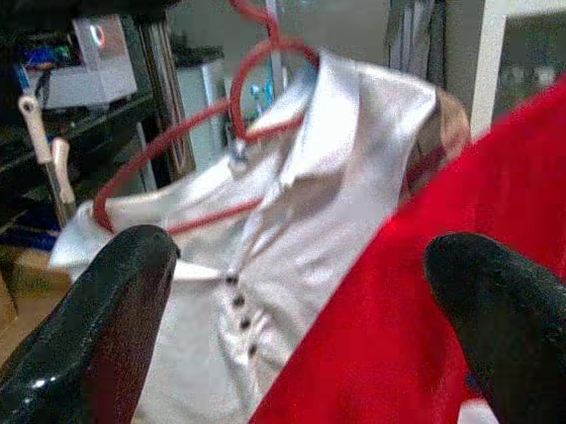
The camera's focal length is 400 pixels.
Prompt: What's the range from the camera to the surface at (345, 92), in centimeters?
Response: Approx. 28.7 centimeters

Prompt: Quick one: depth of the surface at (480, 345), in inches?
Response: Approx. 3.3 inches

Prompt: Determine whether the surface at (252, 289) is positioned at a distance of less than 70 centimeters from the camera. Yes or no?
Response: Yes

